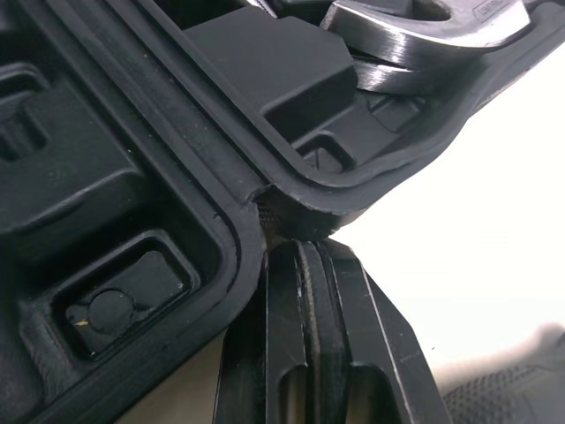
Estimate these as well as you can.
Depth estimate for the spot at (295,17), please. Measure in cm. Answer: 9.9 cm.
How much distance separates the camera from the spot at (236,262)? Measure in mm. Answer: 63 mm.
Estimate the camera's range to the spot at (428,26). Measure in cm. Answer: 10.4 cm.
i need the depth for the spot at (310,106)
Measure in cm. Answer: 9.2 cm.
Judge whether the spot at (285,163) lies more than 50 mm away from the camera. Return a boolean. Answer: True
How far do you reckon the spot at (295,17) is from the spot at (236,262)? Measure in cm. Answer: 7.6 cm.
